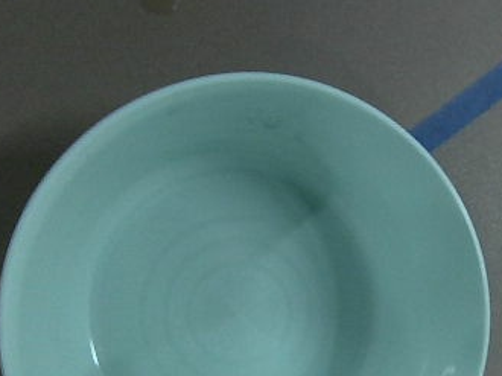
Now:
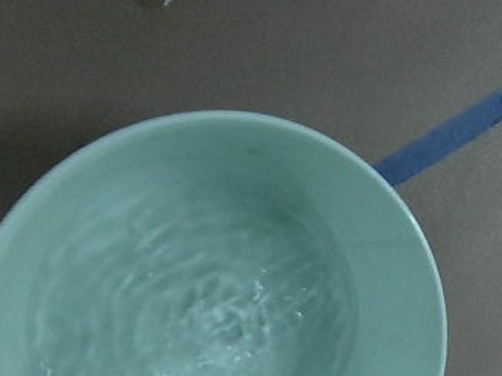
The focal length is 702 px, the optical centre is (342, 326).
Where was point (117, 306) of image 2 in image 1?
[155, 298]
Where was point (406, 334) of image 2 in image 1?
[444, 291]
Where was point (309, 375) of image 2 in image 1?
[352, 355]
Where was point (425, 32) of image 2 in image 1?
[427, 10]
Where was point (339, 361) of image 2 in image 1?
[381, 337]
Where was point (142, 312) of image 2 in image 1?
[179, 303]
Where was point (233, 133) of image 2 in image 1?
[249, 98]
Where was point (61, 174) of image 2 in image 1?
[87, 145]
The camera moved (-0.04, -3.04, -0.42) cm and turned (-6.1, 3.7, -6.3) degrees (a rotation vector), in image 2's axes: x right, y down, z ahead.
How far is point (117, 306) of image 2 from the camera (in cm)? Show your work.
In image 1: (155, 298)
Lens distortion: small
With the camera's turn undone = (155, 298) rotated by (6.1, -3.7, 6.3) degrees = (112, 198)
Parallax in y = 198 - 306 = -108 px
Pixels from centre = 198 - 326 = -128 px
Depth = (focal length * move down - pixels from centre * move ahead) / parallax = (702 * (-3.04) - (-128) * (-0.42)) / (-108) = (-2134.08 - 53.76) / (-108) = -2187.84 / (-108) = 20.3 cm
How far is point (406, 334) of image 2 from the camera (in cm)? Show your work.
In image 1: (444, 291)
Lens distortion: small
With the camera's turn undone = (444, 291) rotated by (6.1, -3.7, 6.3) degrees = (406, 225)
Parallax in y = 225 - 334 = -109 px
Pixels from centre = 225 - 326 = -101 px
Depth = (focal length * move down - pixels from centre * move ahead) / parallax = (702 * (-3.04) - (-101) * (-0.42)) / (-109) = (-2134.08 - 42.42) / (-109) = -2176.5 / (-109) = 20.0 cm
